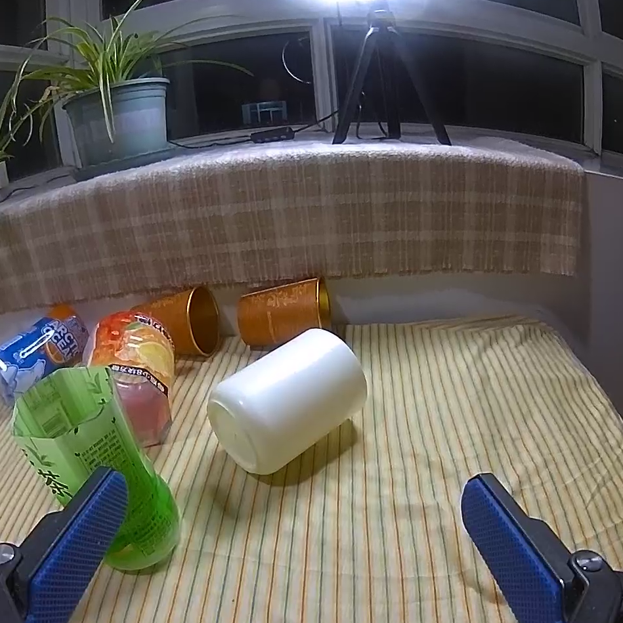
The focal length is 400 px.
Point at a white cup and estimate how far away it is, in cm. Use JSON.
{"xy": [289, 398], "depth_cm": 25.2}
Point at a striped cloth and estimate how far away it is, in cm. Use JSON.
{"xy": [286, 211], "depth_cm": 37.2}
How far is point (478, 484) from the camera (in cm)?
9.2
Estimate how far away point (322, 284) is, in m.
0.40
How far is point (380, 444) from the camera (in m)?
0.29
